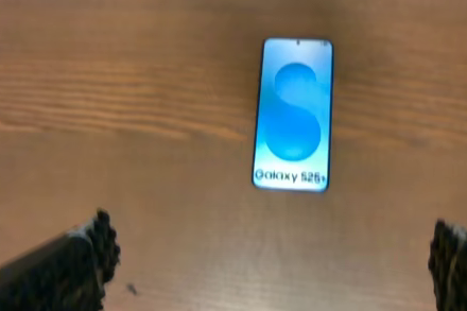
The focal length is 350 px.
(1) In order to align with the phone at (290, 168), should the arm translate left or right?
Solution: right
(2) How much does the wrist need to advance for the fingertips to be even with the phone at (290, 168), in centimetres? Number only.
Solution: 21.0
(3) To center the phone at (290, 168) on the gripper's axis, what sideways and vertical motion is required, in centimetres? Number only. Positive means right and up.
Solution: 1.4, -11.7
